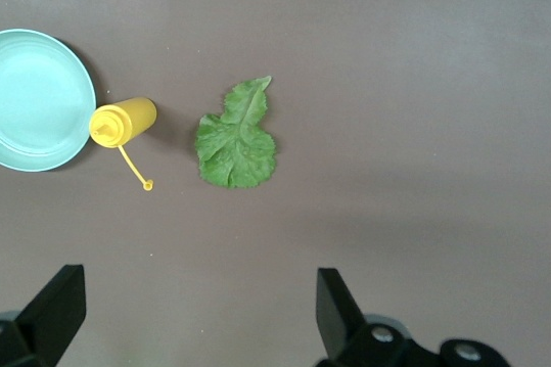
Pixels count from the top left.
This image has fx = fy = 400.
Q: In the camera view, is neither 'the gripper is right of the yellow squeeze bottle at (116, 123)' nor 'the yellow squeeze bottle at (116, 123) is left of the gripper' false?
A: yes
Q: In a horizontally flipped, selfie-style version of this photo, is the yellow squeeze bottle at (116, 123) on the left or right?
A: right
